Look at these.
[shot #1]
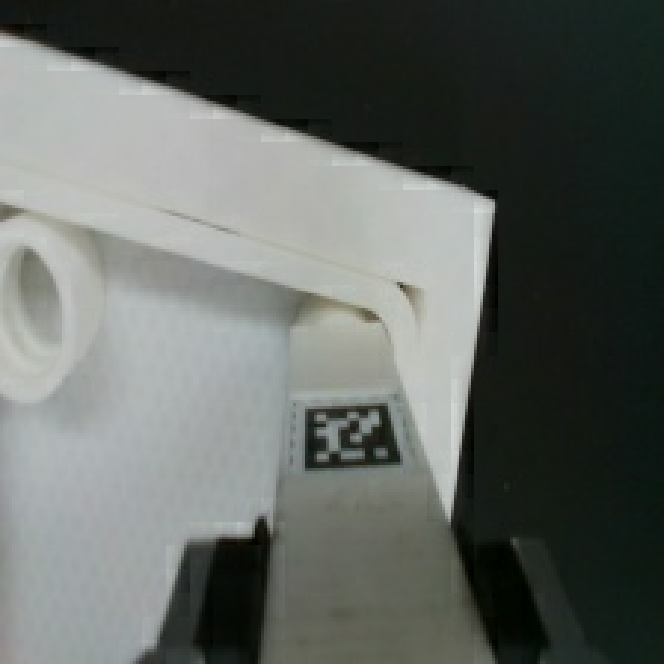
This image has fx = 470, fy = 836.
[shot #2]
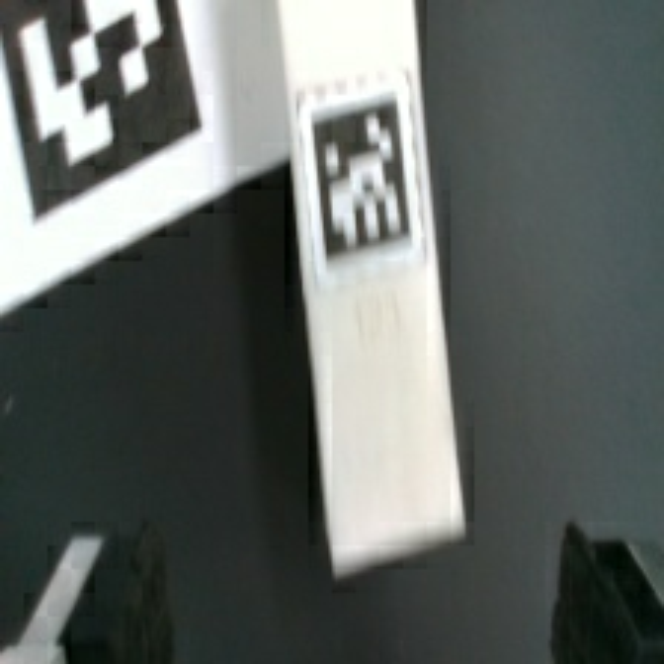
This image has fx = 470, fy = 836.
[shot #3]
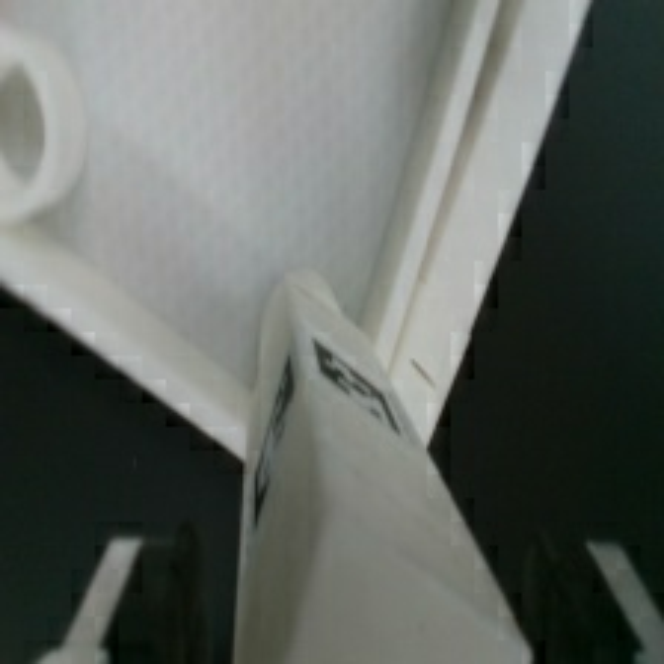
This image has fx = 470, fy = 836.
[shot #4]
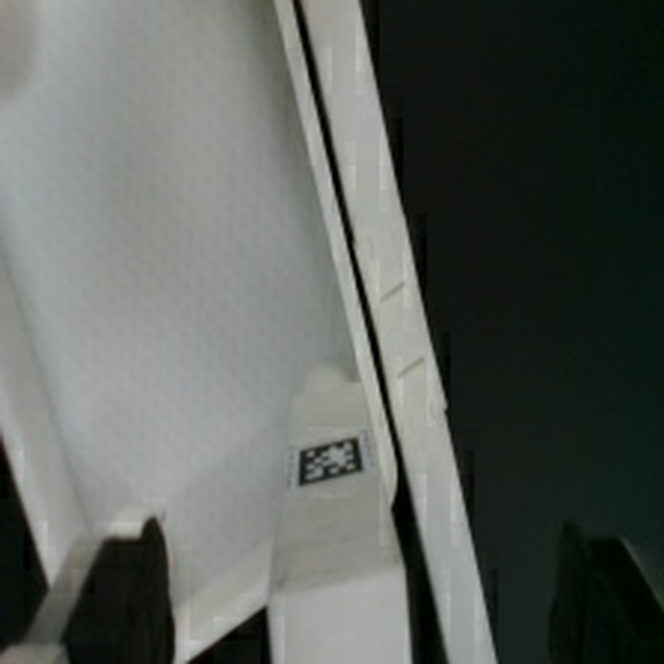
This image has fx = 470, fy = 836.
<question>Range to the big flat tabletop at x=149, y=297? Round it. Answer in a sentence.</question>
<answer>In this image, the depth of the big flat tabletop at x=149, y=297 is roughly 22 cm.</answer>
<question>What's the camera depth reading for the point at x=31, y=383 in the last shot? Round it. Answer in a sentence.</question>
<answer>The z-distance from the camera to the point at x=31, y=383 in the last shot is 21 cm.</answer>
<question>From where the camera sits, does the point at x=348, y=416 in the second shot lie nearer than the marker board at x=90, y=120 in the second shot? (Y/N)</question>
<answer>Y.</answer>
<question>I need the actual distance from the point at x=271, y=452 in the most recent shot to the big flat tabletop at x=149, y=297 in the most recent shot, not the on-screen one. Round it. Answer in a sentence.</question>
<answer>The real-world distance between the point at x=271, y=452 in the most recent shot and the big flat tabletop at x=149, y=297 in the most recent shot is approximately 7 cm.</answer>
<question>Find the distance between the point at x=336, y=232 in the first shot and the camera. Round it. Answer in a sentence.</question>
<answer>The point at x=336, y=232 in the first shot appears at a camera distance of 16 cm.</answer>
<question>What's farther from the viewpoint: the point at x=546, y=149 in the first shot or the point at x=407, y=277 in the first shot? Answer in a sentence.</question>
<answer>As for the point at x=546, y=149 in the first shot and the point at x=407, y=277 in the first shot, the farther away is the point at x=546, y=149 in the first shot.</answer>
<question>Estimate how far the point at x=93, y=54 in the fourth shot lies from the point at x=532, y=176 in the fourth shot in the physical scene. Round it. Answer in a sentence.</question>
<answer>The 3D distance between the point at x=532, y=176 in the fourth shot and the point at x=93, y=54 in the fourth shot comes to 20 cm.</answer>
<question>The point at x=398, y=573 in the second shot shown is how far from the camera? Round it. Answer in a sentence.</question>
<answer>The z-distance from the camera to the point at x=398, y=573 in the second shot shown is 13 cm.</answer>
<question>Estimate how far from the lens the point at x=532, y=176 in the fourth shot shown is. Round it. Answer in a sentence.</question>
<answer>The point at x=532, y=176 in the fourth shot shown lies at roughly 22 cm from the camera.</answer>
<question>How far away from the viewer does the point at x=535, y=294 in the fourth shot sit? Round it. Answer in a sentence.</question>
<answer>The point at x=535, y=294 in the fourth shot appears at a camera distance of 23 cm.</answer>
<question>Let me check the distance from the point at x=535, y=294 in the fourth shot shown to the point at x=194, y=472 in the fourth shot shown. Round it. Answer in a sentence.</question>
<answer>Measured in 3D, the distance from the point at x=535, y=294 in the fourth shot shown to the point at x=194, y=472 in the fourth shot shown is 17 cm.</answer>
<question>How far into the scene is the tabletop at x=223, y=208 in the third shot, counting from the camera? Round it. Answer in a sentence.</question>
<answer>From the lens, the tabletop at x=223, y=208 in the third shot is about 18 cm away.</answer>
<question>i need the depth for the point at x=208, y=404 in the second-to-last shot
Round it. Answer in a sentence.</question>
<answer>The point at x=208, y=404 in the second-to-last shot has a depth from the camera of 16 cm.</answer>
